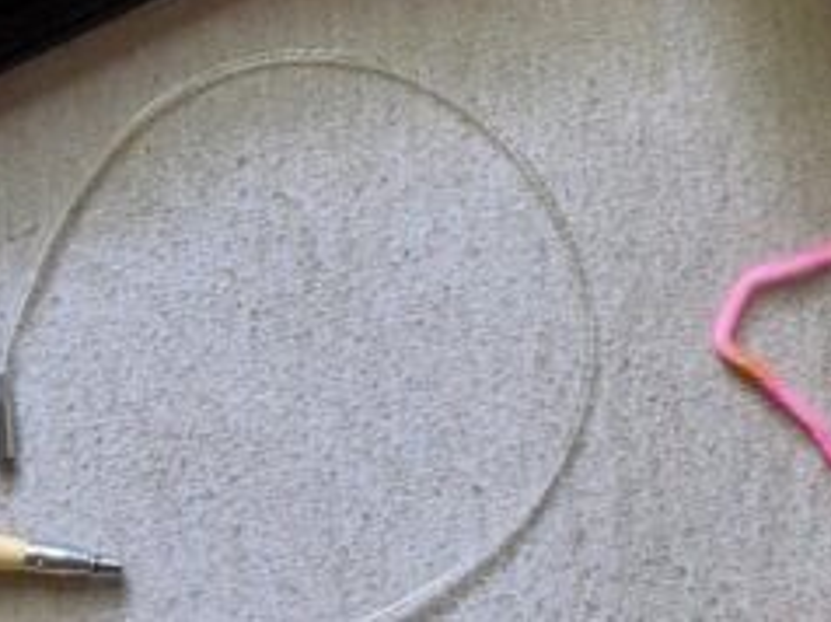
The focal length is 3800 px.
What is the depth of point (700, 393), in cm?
61.3
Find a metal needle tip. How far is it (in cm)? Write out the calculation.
Location: (71, 564)
Endpoints: (26, 553), (123, 571)
Size in the image = √((123 − 26)² + (571 − 553)²) = 99 px
Real size ≈ 1.6 cm
Depth = focal length × real size ÷ size in the image = 3800 × 1.6 ÷ 99 = 61.4 cm
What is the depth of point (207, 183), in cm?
61.9
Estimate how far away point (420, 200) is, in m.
0.618
